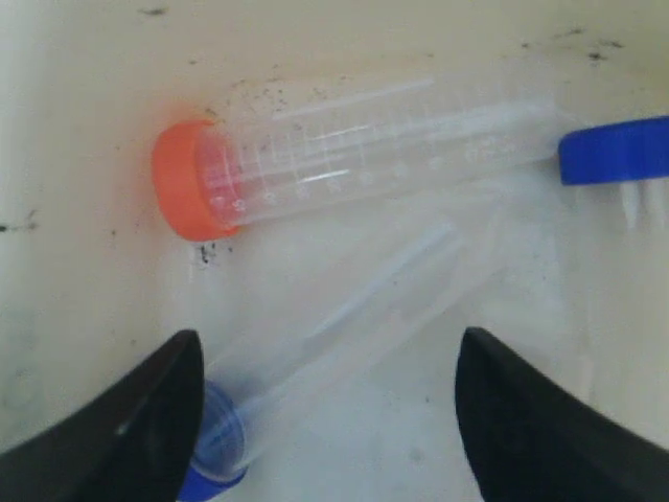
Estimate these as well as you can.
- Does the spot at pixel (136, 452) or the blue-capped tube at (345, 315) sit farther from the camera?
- The blue-capped tube at (345, 315).
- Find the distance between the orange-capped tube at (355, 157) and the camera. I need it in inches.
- About 5.9 inches.
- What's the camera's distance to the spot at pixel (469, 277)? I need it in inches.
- About 6.0 inches.
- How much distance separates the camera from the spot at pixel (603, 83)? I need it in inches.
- About 5.5 inches.
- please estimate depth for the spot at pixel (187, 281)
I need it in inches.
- About 6.6 inches.
